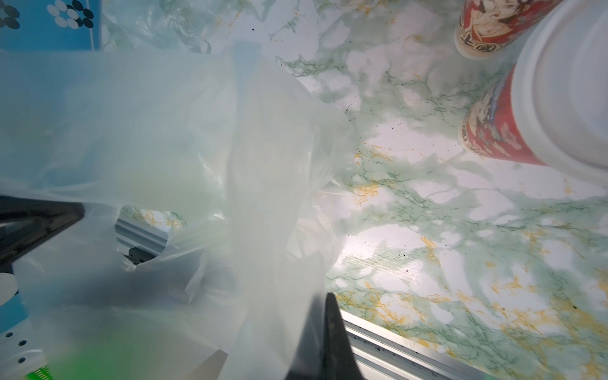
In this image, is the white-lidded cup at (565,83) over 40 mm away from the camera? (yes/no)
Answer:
yes
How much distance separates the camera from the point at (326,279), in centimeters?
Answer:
approx. 32 cm
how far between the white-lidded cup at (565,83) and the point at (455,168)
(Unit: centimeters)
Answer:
approx. 17 cm
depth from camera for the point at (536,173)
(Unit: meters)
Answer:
approx. 0.24 m
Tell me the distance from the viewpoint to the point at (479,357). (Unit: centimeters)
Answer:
approx. 27 cm
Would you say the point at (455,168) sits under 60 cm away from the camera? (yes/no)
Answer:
yes
